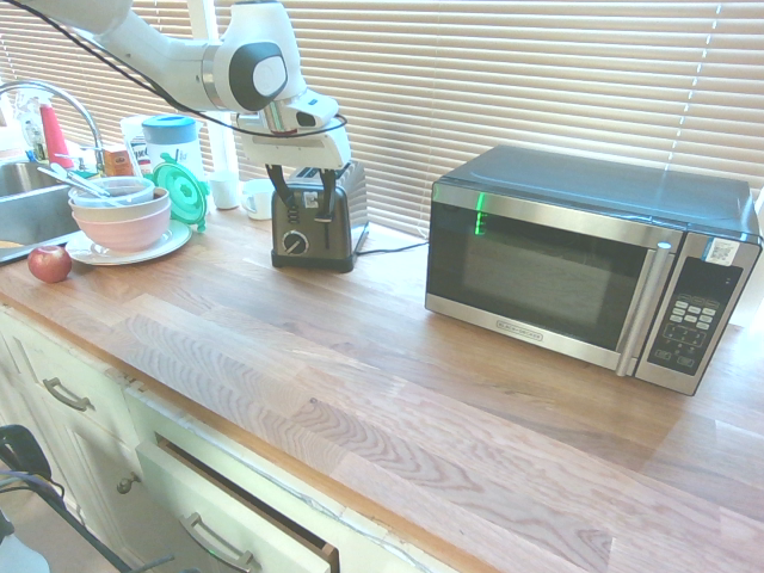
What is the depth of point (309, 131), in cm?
74.7
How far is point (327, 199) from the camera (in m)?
0.85
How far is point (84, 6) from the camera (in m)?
0.43
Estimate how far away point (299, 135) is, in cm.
77.5
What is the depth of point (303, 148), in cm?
78.6
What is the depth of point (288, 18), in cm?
67.4
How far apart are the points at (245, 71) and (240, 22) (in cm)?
7.7
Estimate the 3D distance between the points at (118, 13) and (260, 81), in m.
0.20
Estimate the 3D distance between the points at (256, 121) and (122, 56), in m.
0.23
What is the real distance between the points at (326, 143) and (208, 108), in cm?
18.3
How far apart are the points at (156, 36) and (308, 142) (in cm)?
25.2
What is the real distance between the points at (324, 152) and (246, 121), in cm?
14.7
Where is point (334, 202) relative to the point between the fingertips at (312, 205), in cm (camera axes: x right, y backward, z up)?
4.5, 2.4, 0.3
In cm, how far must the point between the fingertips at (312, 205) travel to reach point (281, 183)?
7.0
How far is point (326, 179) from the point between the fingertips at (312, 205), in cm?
8.6
